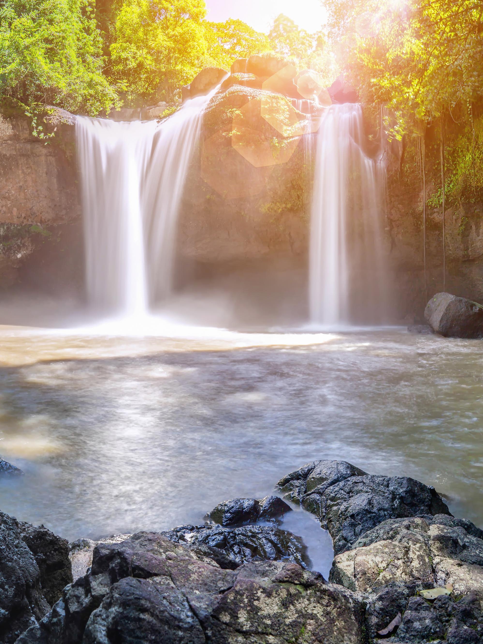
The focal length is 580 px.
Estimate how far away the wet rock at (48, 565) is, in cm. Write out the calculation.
Endpoints: (21, 522), (52, 604)
True span ~ 34.1 cm
Span in the image = sqrt((52 - 21)**2 + (604 - 522)**2) = 88 px
Depth = focal length * true span / span in the image = 580 * 34.1 / 88 = 224.8 cm
